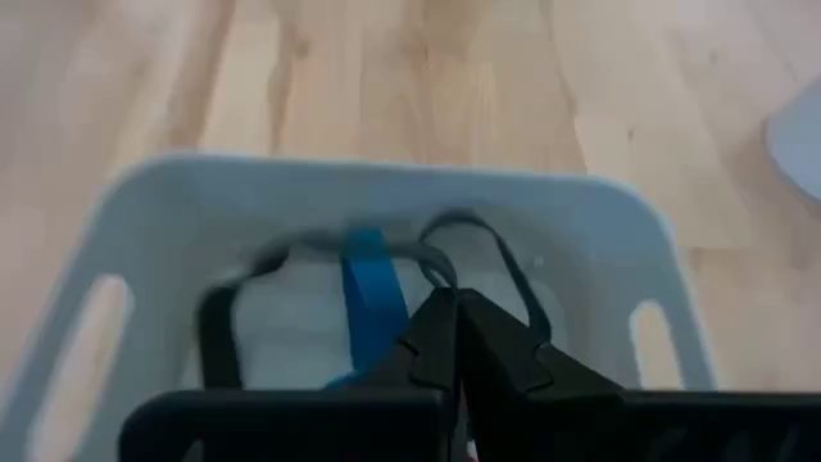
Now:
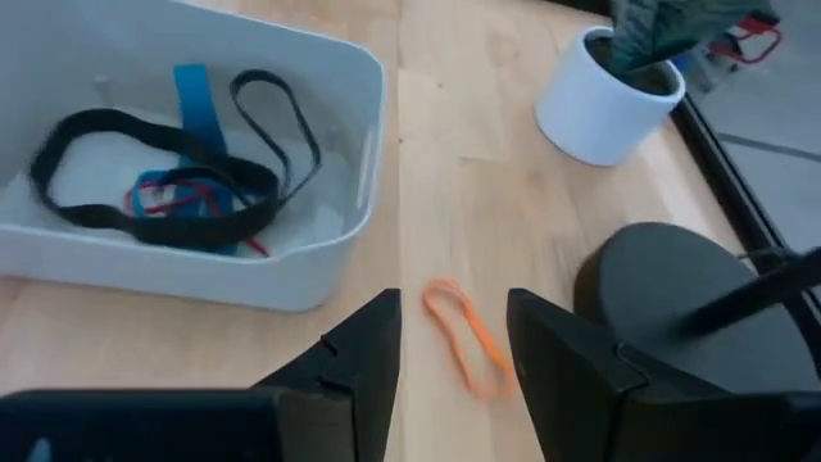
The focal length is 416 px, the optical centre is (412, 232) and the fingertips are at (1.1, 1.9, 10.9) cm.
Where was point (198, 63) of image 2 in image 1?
[370, 230]
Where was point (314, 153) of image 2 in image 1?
[526, 296]
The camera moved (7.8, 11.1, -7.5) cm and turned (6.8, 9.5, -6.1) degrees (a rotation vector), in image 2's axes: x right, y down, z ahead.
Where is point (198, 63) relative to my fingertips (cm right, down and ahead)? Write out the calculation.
Same point in image 1: (370, 230)
Lens distortion: small
With the camera's turn undone = (370, 230) rotated by (-6.8, -9.5, 6.1) degrees = (296, 272)
Shift in y = 272 - 63 = 209 px
Pixels from centre = 272 - 232 = 40 px
Depth = (focal length × move down - pixels from centre × move ahead) / shift = (416 × 11.1 - 40 × (-7.5)) / 209 = (4617.6 - (-300)) / 209 = 4917.6 / 209 = 23.5 cm
Right of the camera ≈ -12.2 cm
Down from the camera ≈ -9.7 cm
Offset = (right, down, depth) - fingertips = (-12.2, -9.7, 23.5) - (1.1, 1.9, 10.9) = (-13.3, -11.6, 12.6) cm
If I closed now, would that point be between the fingertips? no
